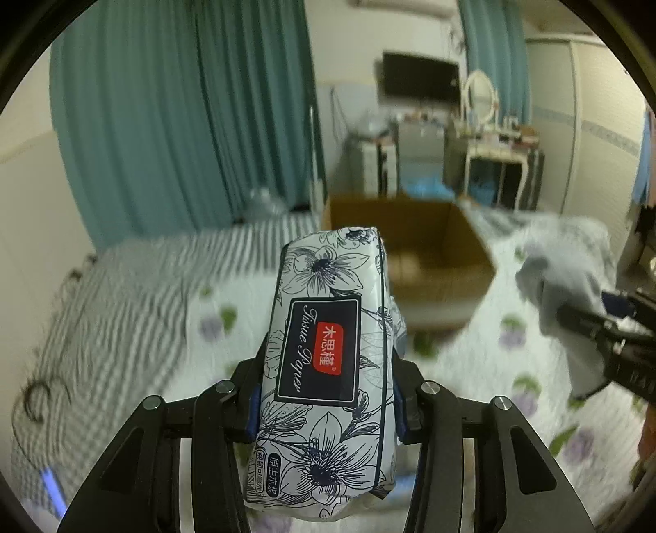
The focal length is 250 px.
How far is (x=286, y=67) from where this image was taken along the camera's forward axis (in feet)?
4.983

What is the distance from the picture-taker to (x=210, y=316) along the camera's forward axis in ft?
1.217

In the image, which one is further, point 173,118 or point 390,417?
point 173,118

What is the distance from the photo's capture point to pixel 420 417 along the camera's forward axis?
0.216 ft

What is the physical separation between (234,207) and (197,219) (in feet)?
2.247

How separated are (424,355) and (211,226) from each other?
5.911ft

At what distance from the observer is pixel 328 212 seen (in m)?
0.390

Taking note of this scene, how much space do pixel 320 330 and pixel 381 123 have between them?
193.5 cm

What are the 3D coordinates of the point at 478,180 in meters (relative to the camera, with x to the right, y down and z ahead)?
(1.415, -0.889, 1.916)

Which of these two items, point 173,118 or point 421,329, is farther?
point 173,118

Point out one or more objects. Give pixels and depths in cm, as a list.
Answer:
- quilted bed (213, 324): 36.4 cm
- floral tissue paper pack (328, 353): 8.2 cm

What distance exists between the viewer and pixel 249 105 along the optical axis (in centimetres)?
168.6

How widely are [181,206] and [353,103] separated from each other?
153.3cm

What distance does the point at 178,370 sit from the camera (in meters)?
0.307

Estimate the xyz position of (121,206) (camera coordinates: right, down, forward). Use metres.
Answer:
(-0.870, -0.297, 0.788)

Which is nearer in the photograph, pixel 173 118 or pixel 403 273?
pixel 403 273

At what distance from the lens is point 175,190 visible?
1240 millimetres

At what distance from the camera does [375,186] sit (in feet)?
5.766
